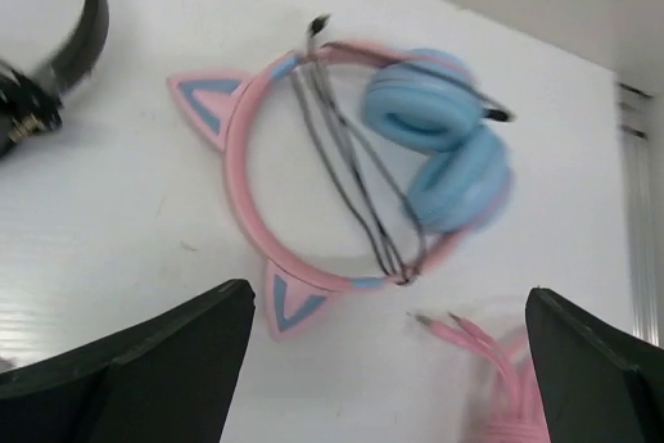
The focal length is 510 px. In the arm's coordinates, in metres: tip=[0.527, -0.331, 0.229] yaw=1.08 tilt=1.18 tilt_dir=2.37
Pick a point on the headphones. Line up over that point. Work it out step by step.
Headphones: pixel (439, 157)
Going straight down, the gripper lands at: (212, 320)
Gap right in the image ≈ 0.154 m
Gap up in the image ≈ 0.132 m
Image right, in the arm's axes = (cos(yaw), sin(yaw)) = (cos(1.08), sin(1.08)) = (0.471, 0.882)
Image up, in the arm's axes = (-sin(yaw), cos(yaw)) = (-0.882, 0.471)
Move = gap right × image right + gap up × image up = 0.154 × (0.471, 0.882) + 0.132 × (-0.882, 0.471) = (-0.044, 0.198) m
New position = tip + move = (0.527, -0.331) + (-0.044, 0.198) = (0.483, -0.133) m
Length of the move = √((-0.044)² + 0.198²) = 0.203 m
Lined up before the move (within 0.02 m)? 0.203 ≥ 0.02, so no
